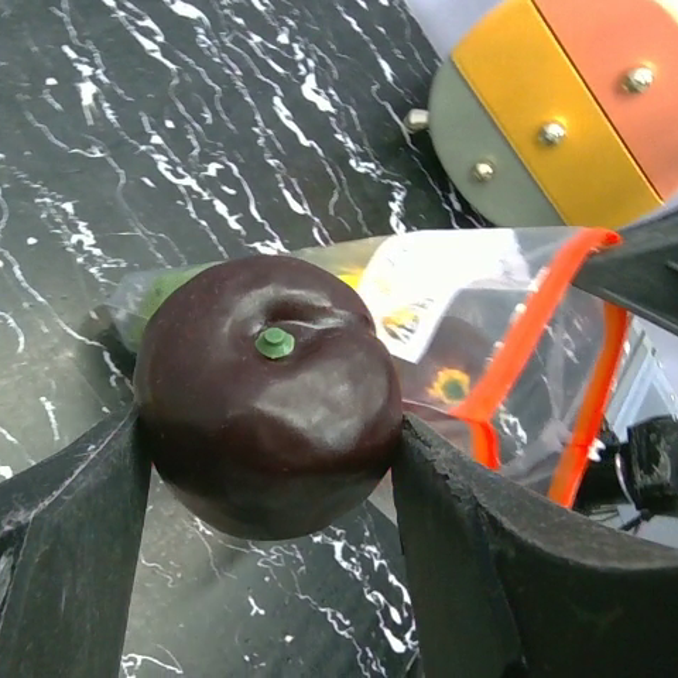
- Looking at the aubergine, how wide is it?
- 5.6cm
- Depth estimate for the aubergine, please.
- 11.6cm
